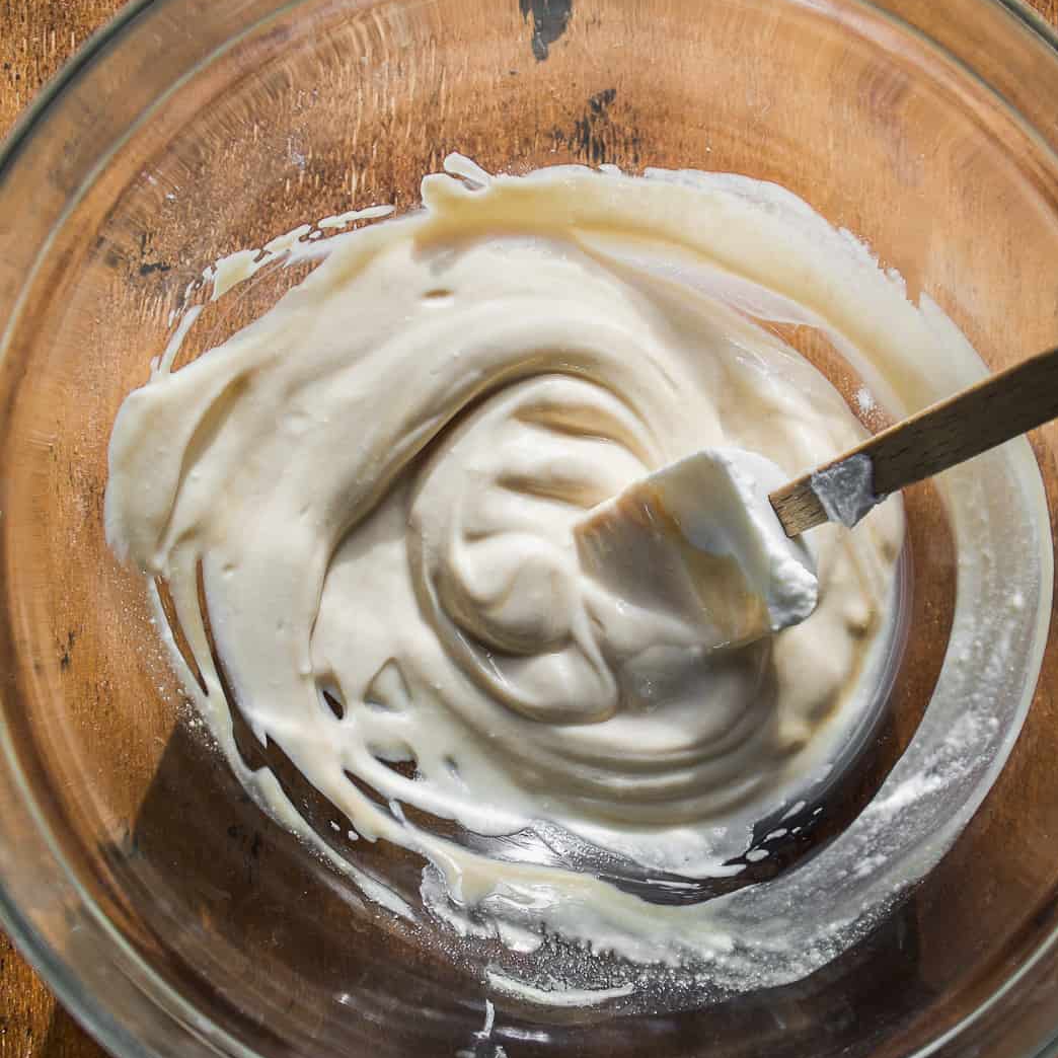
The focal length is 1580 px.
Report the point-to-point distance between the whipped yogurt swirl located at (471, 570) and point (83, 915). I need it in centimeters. 9.4 cm
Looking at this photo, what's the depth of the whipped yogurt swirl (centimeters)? 30.9 cm
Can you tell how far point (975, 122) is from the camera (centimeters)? 28.9 cm
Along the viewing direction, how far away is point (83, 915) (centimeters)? 27.6 cm
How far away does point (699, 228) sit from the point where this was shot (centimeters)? 30.8 cm
